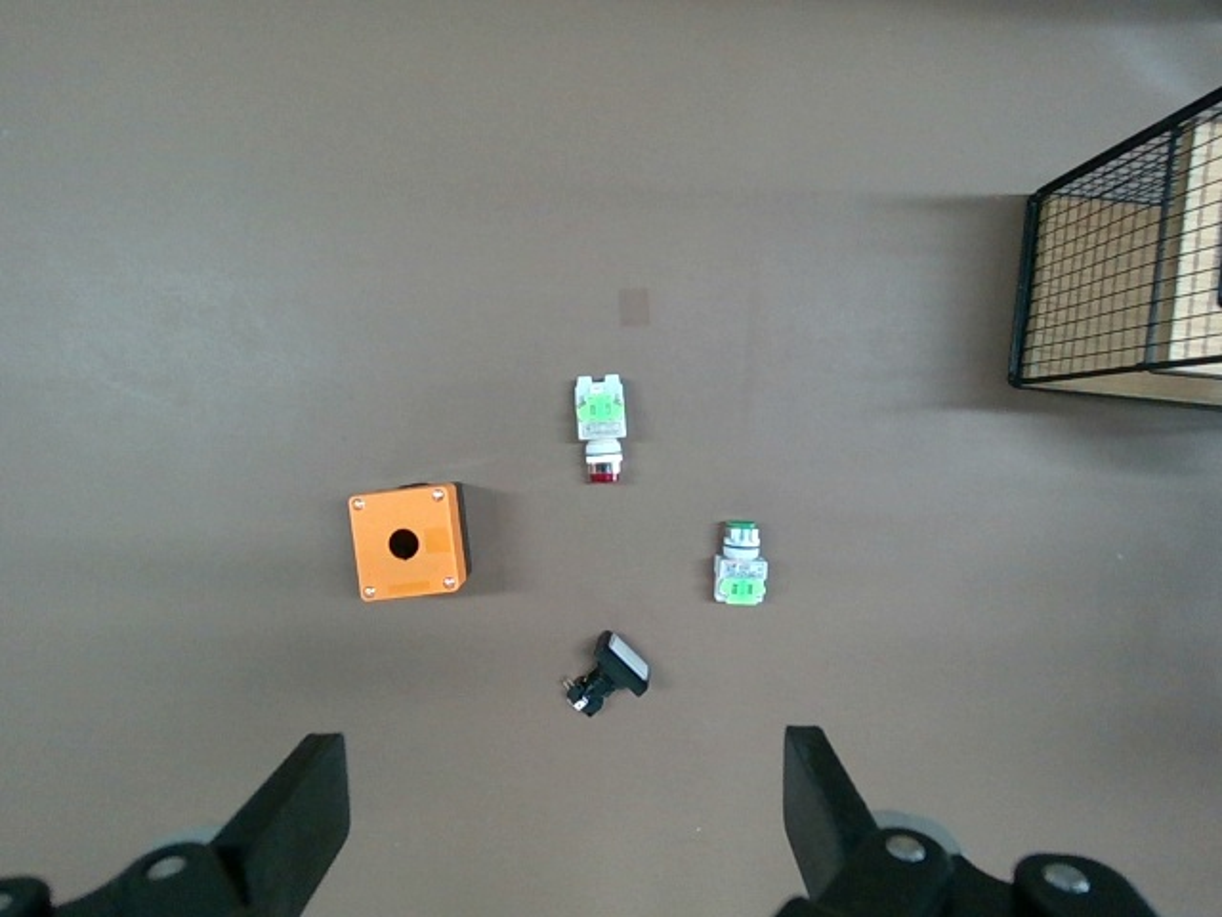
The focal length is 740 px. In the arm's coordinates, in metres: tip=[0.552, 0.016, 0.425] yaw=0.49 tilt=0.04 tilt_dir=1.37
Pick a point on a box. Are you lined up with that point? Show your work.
Box: pixel (405, 545)
Going straight down, the gripper lands at: (591, 513)
Offset right in the image ≈ -0.134 m
Offset up in the image ≈ -0.013 m
Image right, in the arm's axes = (cos(yaw), sin(yaw)) = (cos(0.49), sin(0.49)) = (0.882, 0.471)
Image up, in the arm's axes = (-sin(yaw), cos(yaw)) = (-0.471, 0.882)
Move = offset right · image right + offset up · image up = -0.134 · (0.882, 0.471) + (-0.013) · (-0.471, 0.882) = (-0.112, -0.075) m
Goal = tip + move = (0.552, 0.016) + (-0.112, -0.075) = (0.440, -0.059) m
Distance to move = √((-0.112)² + (-0.075)²) = 0.135 m
Lined up (within 0.02 m)? 0.135 ≥ 0.02, so no
